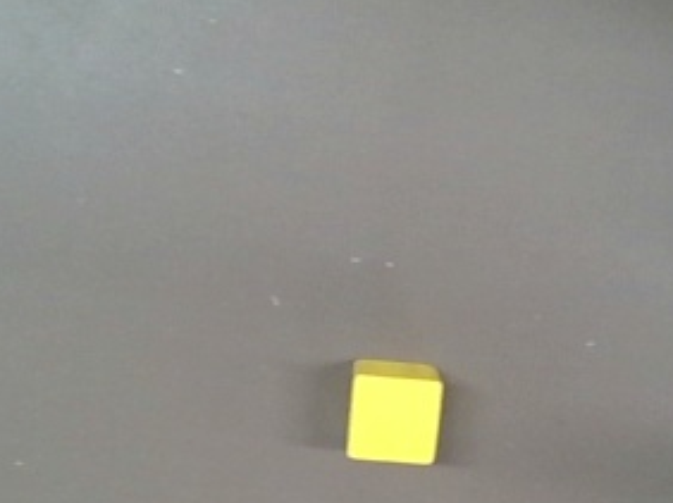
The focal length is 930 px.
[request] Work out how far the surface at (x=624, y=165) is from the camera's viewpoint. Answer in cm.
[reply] roughly 54.8 centimetres
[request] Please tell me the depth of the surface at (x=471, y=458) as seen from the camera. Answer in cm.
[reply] roughly 56.7 centimetres
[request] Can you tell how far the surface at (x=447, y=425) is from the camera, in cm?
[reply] roughly 56.6 centimetres
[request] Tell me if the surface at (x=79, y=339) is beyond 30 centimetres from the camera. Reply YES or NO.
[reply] YES
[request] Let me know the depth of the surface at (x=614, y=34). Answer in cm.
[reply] roughly 54.3 centimetres
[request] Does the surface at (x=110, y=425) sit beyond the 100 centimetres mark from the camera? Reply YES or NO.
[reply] NO
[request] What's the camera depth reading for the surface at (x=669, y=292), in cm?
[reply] roughly 55.3 centimetres
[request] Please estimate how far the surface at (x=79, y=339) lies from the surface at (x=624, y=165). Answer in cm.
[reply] roughly 34.4 centimetres
